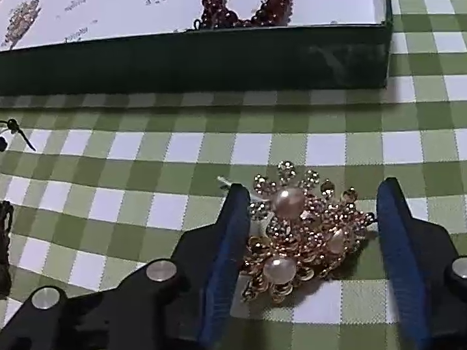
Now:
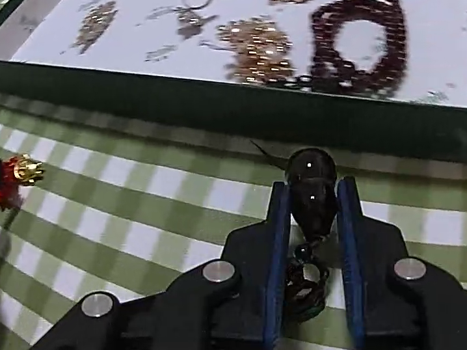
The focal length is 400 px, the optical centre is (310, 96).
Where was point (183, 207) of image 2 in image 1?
[90, 160]
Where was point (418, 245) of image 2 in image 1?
[303, 170]
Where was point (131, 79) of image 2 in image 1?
[40, 52]
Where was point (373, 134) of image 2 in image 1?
[248, 68]
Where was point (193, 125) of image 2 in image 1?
[99, 90]
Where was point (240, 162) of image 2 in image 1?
[138, 115]
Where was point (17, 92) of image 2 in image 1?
out of view
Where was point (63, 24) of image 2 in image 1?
out of view
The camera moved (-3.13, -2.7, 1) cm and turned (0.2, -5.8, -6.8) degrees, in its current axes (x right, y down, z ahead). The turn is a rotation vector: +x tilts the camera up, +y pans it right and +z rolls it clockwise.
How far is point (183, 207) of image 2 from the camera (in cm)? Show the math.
Match in image 1: (90, 160)
Lens distortion: too large to triangulate
Depth ≈ 15.3 cm
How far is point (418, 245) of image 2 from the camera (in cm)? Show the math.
Match in image 1: (303, 170)
Lens distortion: too large to triangulate
Depth ≈ 13.4 cm
